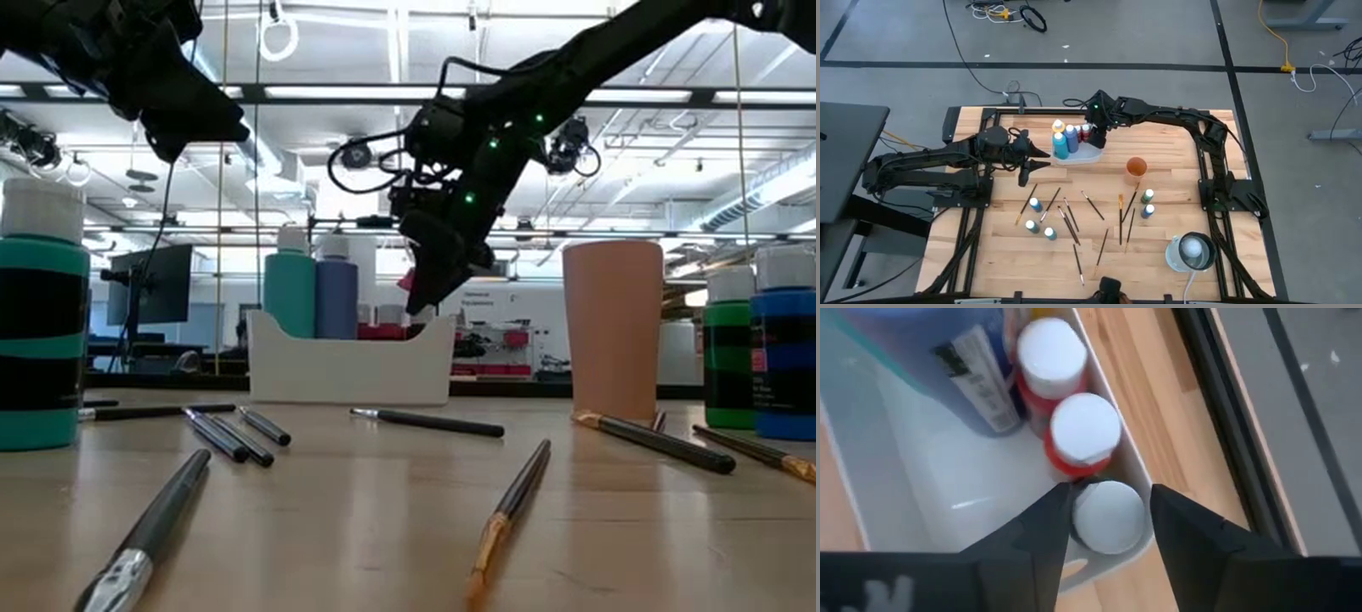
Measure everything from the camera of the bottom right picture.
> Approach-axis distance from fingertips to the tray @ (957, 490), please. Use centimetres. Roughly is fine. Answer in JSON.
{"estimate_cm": 8}
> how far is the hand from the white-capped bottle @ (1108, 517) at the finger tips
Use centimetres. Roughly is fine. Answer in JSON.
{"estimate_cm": 1}
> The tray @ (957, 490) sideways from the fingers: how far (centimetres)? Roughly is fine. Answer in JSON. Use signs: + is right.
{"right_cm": -10}
